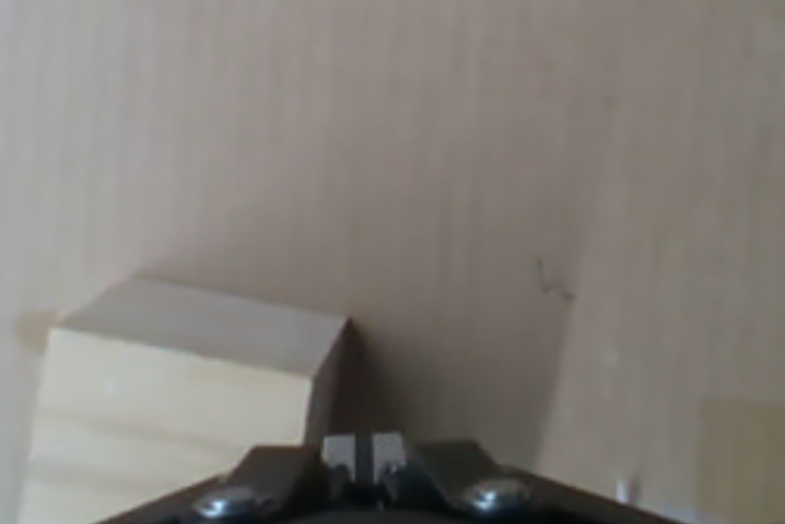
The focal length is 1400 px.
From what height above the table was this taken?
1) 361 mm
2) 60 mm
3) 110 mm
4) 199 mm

1) 361 mm

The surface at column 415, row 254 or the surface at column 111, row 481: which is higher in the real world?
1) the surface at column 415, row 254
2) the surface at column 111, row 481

2) the surface at column 111, row 481

